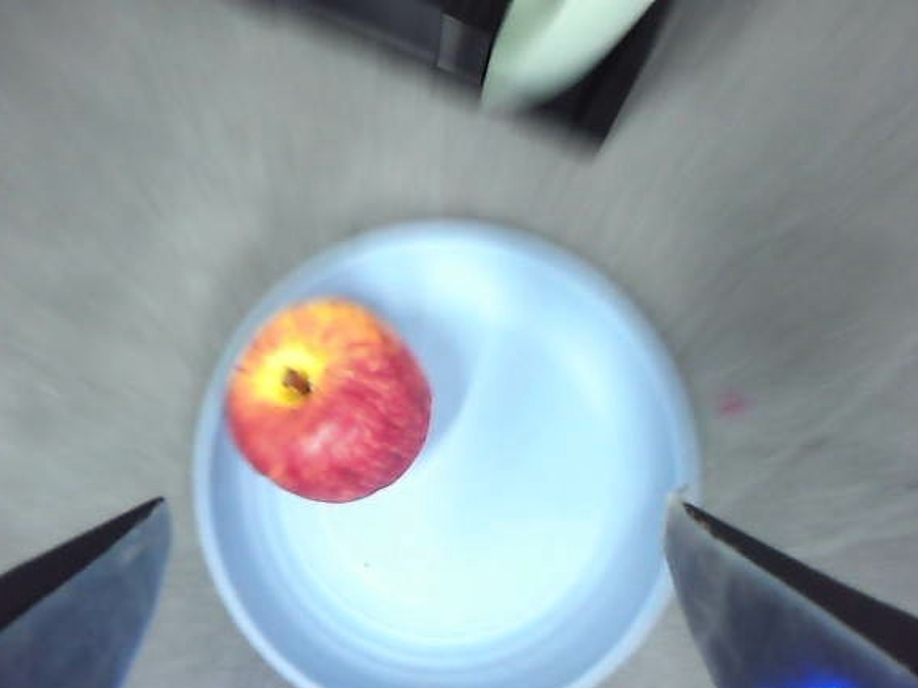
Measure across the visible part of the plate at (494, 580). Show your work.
Real size ≈ 21.3 cm
Edges: (194, 467), (695, 480)
Apparent size = √((695 − 194)² + (480 − 467)²) = 501 px
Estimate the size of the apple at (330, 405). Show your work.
Real size ≈ 7.4 cm
Edges: (257, 332), (399, 474)
Apparent size = √((399 − 257)² + (474 − 332)²) = 201 px
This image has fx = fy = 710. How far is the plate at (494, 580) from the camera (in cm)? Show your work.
Depth = focal length × real size ÷ apparent size = 710 × 21.3 ÷ 501 = 30.2 cm
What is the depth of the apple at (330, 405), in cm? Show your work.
Depth = focal length × real size ÷ apparent size = 710 × 7.4 ÷ 201 = 26.1 cm
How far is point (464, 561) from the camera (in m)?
0.310
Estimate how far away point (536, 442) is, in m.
0.317
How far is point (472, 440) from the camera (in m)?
0.316
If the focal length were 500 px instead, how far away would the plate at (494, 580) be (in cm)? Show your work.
Depth = focal length × real size ÷ apparent size = 500 × 21.3 ÷ 501 = 21.3 cm
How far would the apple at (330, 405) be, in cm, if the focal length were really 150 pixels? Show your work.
Depth = focal length × real size ÷ apparent size = 150 × 7.4 ÷ 201 = 5.5 cm
